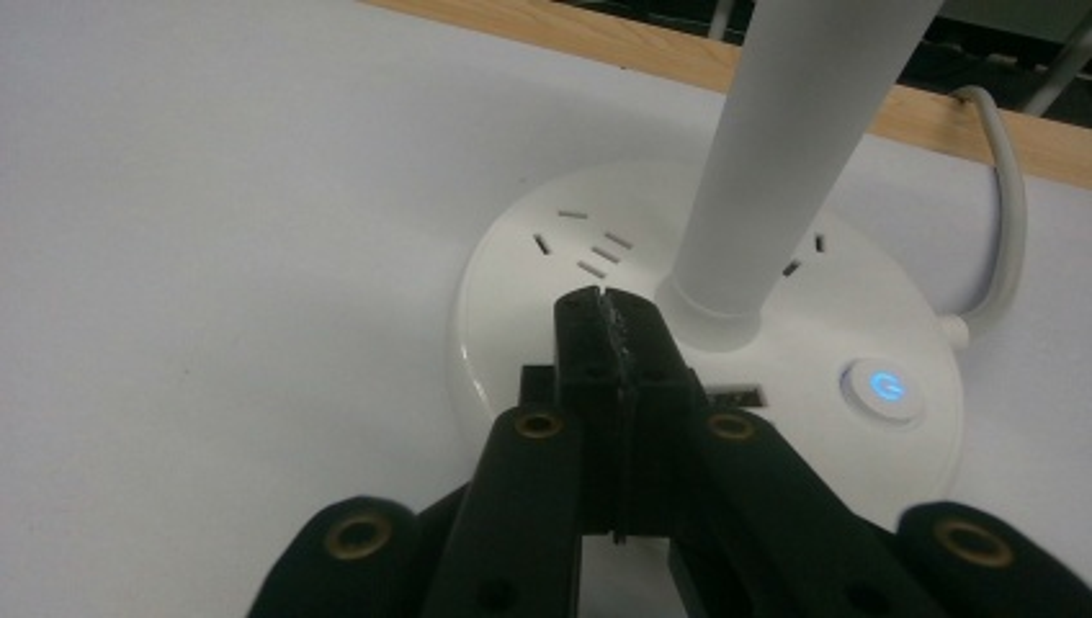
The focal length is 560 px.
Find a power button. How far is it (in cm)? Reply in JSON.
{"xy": [882, 392], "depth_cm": 11.5}
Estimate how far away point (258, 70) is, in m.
0.231
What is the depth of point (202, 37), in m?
0.244
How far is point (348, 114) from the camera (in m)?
0.217
